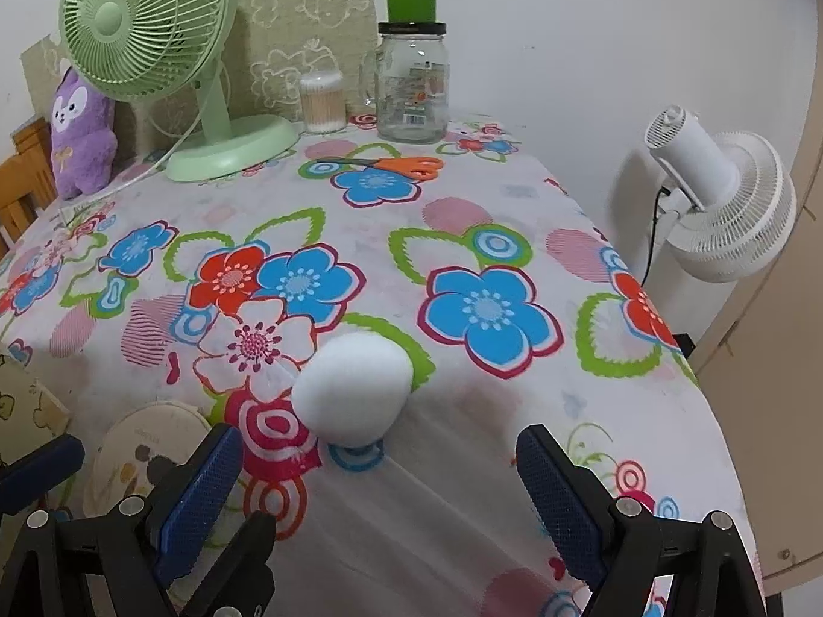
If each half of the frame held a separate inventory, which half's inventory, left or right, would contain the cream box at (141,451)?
left
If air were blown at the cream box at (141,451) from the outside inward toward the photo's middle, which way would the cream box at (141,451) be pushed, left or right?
right
